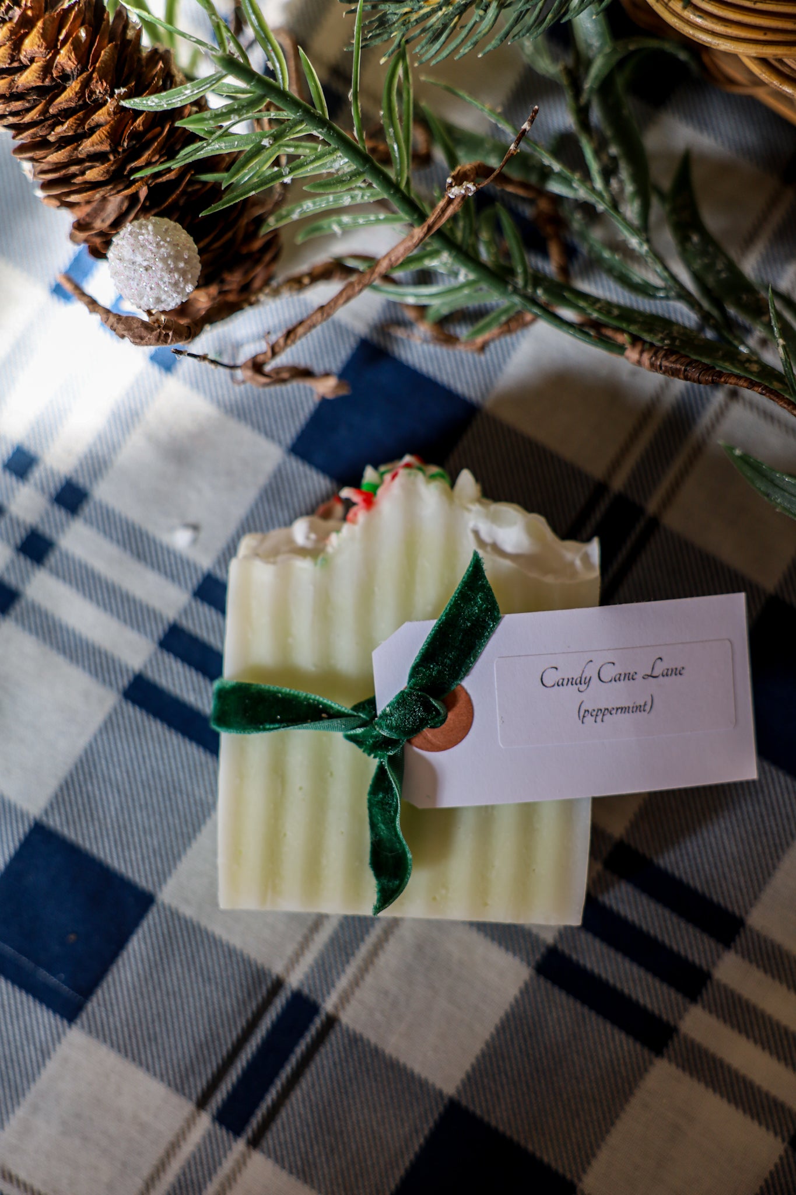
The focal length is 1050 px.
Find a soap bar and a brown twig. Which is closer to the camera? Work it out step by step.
Soap bar: at (329, 655), depth ≈ 23.8 cm
Brown twig: at (403, 246), depth ≈ 18.9 cm
Depths: 18.9 < 23.8
Closer to the camera: brown twig
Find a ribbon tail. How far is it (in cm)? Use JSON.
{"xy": [388, 833], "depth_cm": 22.5}
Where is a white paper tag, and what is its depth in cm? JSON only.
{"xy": [592, 705], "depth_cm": 22.7}
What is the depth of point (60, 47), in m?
0.175
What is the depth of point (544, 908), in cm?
23.4
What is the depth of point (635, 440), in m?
0.256
